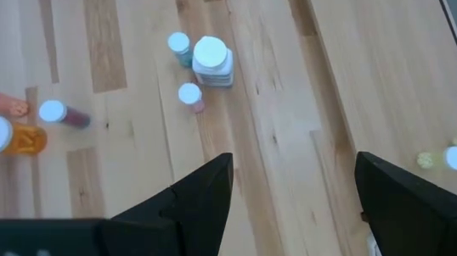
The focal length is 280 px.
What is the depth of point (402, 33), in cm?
40.5
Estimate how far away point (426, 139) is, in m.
0.37
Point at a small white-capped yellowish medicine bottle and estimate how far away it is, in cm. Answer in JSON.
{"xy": [212, 55], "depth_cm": 32.6}
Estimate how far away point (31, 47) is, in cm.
39.0
